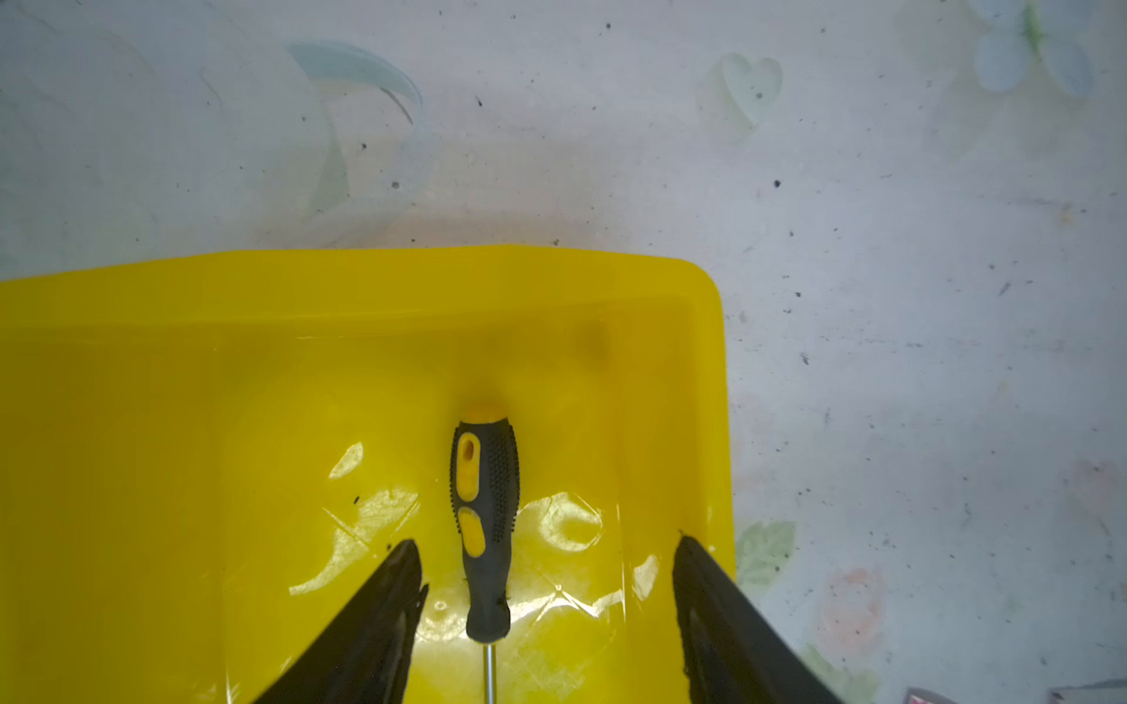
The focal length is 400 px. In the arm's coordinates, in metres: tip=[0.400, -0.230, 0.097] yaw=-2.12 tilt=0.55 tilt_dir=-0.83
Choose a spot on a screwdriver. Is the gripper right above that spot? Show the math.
Screwdriver: pixel (485, 517)
Spot straight below the gripper: (521, 490)
Gap right in the image ~ -0.014 m
Gap up in the image ~ -0.007 m
Image right, in the arm's axes = (cos(yaw), sin(yaw)) = (cos(-2.12), sin(-2.12)) = (-0.522, -0.853)
Image up, in the arm's axes = (-sin(yaw), cos(yaw)) = (0.853, -0.522)
Move = gap right * image right + gap up * image up = -0.014 * (-0.522, -0.853) + (-0.007) * (0.853, -0.522) = (0.001, 0.016) m
Target = tip + move = (0.400, -0.230) + (0.001, 0.016) = (0.401, -0.214) m
Distance to move = sqrt(0.001**2 + 0.016**2) = 0.016 m
Lined up (within 0.02 m)? 0.016 < 0.02, so yes
